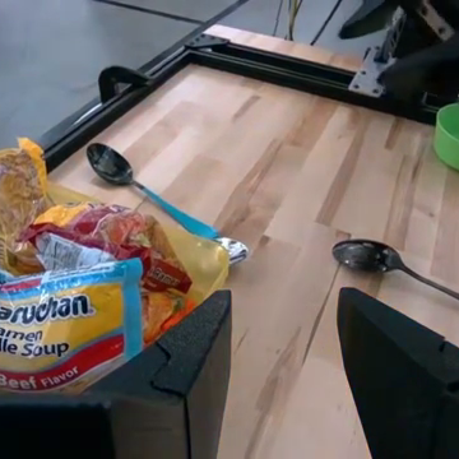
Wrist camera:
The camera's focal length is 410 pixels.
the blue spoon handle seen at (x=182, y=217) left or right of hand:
left
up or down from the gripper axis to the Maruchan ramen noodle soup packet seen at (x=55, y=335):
down
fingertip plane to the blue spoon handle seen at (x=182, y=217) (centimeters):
33.6
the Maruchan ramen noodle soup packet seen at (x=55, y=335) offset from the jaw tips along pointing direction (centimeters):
11.1
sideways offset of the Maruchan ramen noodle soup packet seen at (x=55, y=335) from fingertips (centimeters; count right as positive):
-12.4
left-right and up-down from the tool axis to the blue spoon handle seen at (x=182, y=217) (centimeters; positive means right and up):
[-8.2, -8.3]
